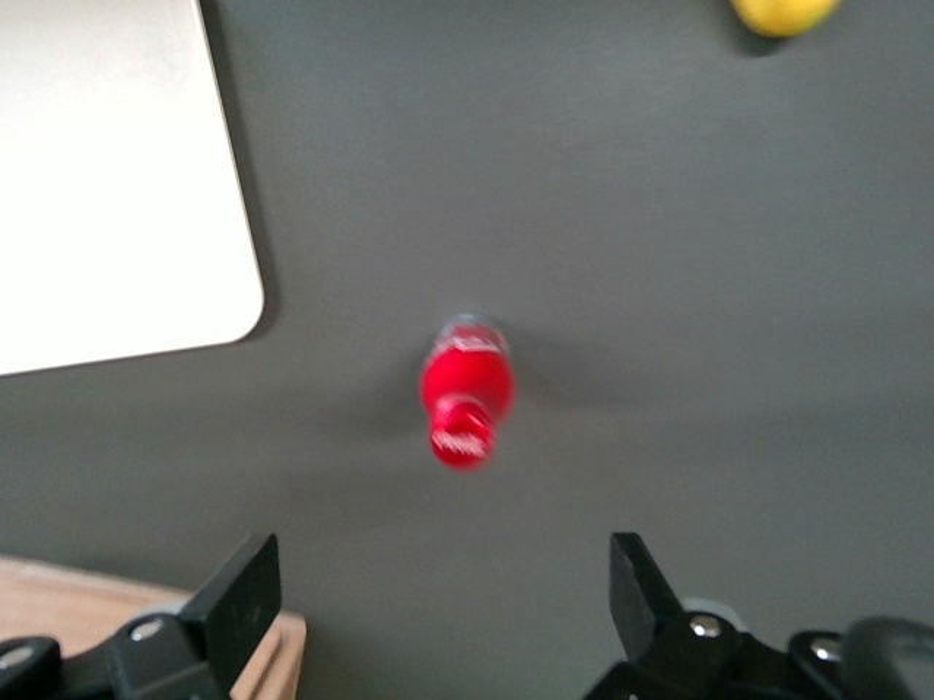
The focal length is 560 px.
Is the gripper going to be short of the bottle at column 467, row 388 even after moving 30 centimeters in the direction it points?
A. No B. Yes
A

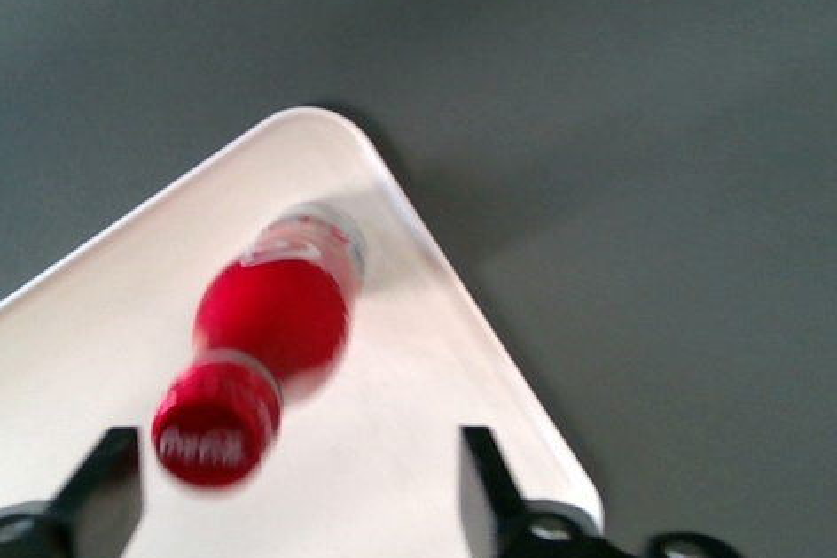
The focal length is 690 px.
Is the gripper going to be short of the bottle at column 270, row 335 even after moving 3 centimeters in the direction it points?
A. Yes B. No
A

